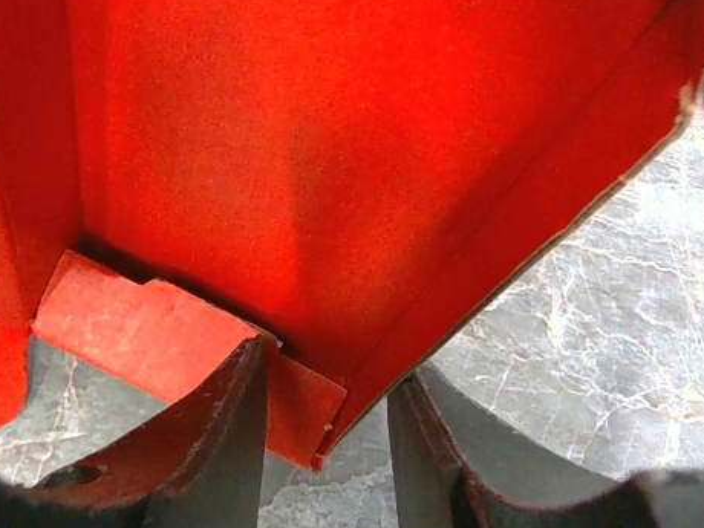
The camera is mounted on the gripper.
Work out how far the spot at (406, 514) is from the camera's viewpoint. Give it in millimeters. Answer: 111mm
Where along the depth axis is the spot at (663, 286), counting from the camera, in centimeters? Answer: 19.7cm
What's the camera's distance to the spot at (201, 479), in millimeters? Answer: 75mm
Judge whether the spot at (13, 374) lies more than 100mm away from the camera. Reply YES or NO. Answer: YES
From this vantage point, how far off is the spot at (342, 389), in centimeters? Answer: 15.5cm
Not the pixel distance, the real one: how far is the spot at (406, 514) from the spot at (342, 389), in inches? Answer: 1.8in
